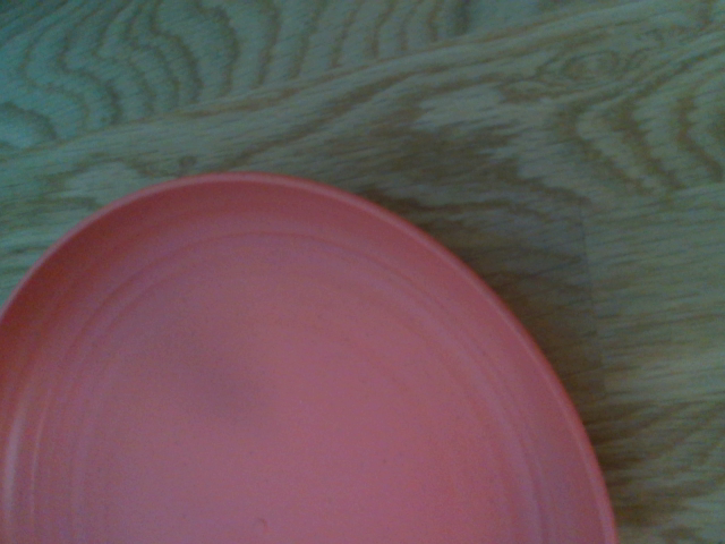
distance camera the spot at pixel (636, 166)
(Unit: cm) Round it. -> 18 cm.
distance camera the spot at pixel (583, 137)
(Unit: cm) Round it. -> 18 cm.
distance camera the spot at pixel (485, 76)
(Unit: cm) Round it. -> 19 cm.
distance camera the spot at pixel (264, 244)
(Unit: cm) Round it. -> 20 cm.
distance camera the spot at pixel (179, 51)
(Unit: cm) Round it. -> 23 cm.
